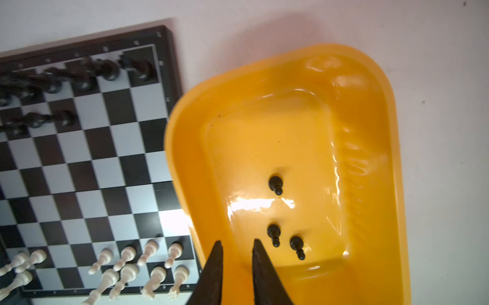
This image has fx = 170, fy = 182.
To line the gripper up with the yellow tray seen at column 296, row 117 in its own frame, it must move four centimetres up.
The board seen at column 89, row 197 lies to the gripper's left.
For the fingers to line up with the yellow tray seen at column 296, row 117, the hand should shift seven centimetres to the right.
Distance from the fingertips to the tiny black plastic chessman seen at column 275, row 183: ten centimetres.
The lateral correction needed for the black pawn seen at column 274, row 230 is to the right.
